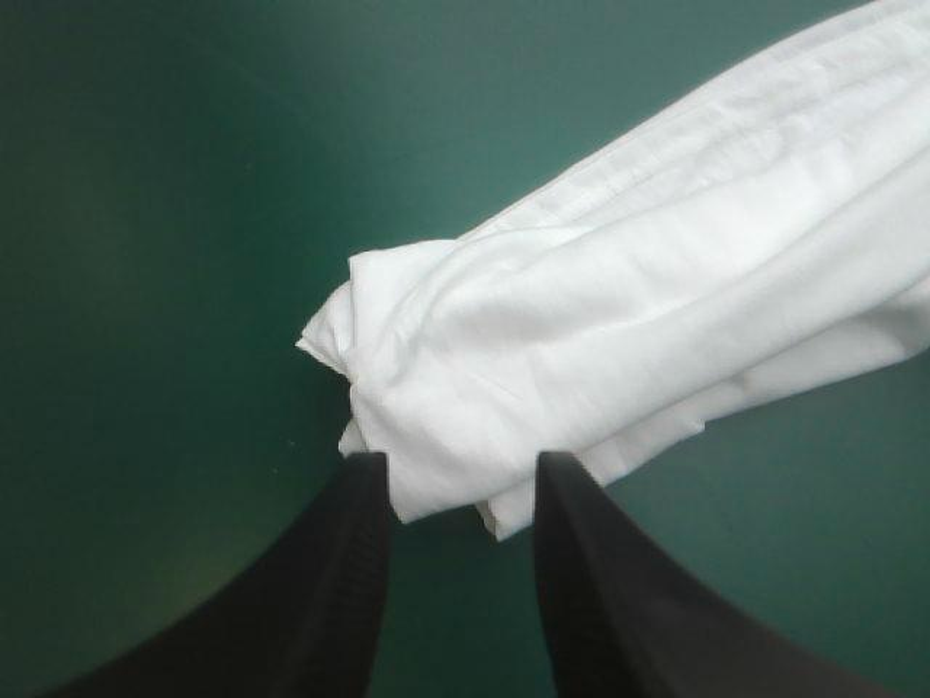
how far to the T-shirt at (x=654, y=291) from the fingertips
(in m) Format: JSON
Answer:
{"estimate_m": 0.176}
